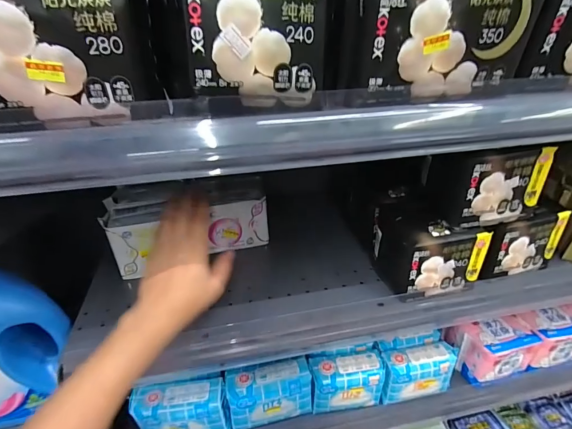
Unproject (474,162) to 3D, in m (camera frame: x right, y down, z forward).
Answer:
(0.195, -0.053, 0.351)

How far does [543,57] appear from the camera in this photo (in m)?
0.309

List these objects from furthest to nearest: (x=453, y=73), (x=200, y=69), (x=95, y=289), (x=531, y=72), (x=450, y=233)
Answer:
1. (x=95, y=289)
2. (x=450, y=233)
3. (x=531, y=72)
4. (x=453, y=73)
5. (x=200, y=69)

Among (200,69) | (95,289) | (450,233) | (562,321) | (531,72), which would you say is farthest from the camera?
(562,321)

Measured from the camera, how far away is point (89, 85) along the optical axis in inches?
9.57

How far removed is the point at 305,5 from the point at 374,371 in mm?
474

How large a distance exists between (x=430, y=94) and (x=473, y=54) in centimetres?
4.1

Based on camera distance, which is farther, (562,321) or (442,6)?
(562,321)

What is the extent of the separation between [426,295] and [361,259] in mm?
109

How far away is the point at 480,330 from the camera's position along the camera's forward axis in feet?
1.811

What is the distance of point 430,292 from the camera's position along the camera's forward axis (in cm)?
41.8

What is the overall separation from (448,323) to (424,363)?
0.102m

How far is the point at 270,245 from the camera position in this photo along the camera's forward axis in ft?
1.815

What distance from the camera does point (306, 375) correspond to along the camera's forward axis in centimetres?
49.7

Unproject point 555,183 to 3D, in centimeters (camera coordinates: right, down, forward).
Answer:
(39.3, -4.4, 49.3)

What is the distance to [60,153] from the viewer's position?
10.20 inches

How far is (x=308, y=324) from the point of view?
0.403m

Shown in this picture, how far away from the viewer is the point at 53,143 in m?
0.255

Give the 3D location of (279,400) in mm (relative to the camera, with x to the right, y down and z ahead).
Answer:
(-10, 275, 493)

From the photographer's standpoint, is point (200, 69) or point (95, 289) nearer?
point (200, 69)

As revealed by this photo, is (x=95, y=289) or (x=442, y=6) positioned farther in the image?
(x=95, y=289)

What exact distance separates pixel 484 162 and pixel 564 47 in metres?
0.114

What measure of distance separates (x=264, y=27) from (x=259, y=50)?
0.048 ft
